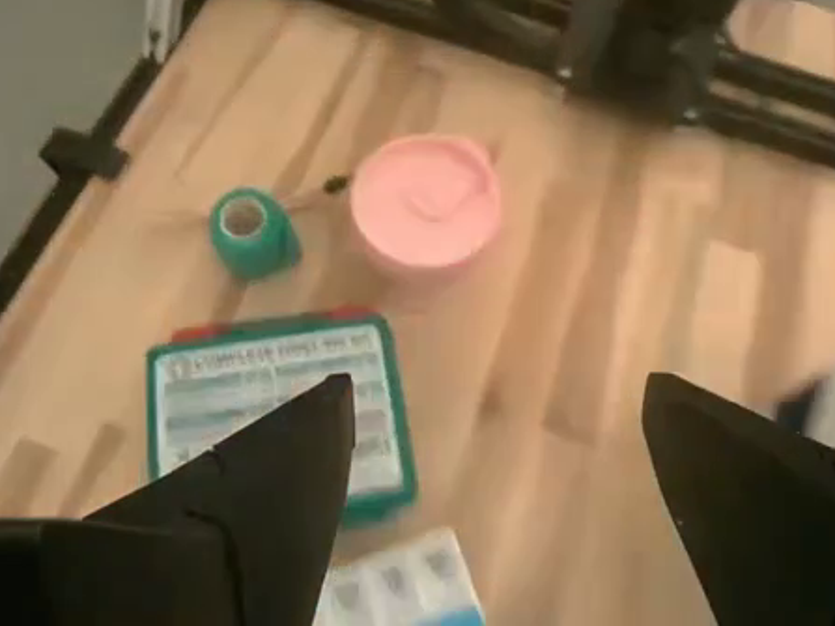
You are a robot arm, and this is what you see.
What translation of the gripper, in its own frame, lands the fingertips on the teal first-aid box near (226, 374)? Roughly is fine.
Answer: Move 5 inches to the left, 4 inches down and 9 inches forward.
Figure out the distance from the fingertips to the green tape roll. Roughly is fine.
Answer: The green tape roll is 13 inches away.
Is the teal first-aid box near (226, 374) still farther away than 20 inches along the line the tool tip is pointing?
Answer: no
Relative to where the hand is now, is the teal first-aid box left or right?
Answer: Going by the photo, left.
